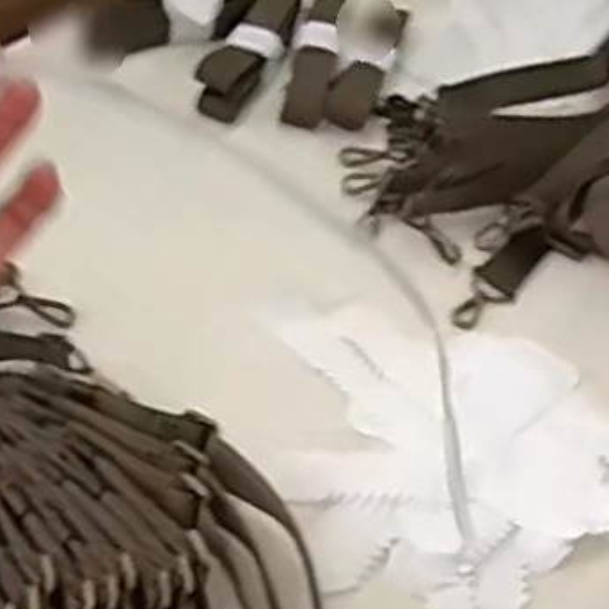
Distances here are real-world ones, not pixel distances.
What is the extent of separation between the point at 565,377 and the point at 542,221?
0.177 meters

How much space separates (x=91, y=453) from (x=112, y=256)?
0.196 meters

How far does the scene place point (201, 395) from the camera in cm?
81.3

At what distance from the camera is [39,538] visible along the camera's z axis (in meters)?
0.639

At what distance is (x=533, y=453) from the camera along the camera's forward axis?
76.1cm

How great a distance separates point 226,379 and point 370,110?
328mm

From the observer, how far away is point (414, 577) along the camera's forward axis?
694 mm

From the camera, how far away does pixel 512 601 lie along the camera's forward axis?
691mm

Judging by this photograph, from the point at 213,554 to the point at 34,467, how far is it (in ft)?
0.412

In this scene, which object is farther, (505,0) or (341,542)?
(505,0)

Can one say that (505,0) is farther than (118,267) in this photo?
Yes

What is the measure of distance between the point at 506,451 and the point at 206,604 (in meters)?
0.248

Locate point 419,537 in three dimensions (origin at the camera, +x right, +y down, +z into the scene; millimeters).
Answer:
(75, 152, 714)

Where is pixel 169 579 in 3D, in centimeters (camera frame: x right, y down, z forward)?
(-7.9, 16.1, 63.2)

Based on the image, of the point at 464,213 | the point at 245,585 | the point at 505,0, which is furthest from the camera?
the point at 505,0

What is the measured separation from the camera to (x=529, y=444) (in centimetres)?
76.6

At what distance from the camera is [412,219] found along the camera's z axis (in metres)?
0.928

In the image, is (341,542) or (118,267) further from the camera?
(118,267)

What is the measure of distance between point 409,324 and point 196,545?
10.74 inches

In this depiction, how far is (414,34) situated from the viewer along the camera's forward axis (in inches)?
45.35

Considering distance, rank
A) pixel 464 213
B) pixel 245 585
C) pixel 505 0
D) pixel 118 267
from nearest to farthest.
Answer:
1. pixel 245 585
2. pixel 118 267
3. pixel 464 213
4. pixel 505 0

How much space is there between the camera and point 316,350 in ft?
2.696

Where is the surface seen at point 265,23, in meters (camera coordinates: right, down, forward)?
(-0.037, -0.262, 1.057)
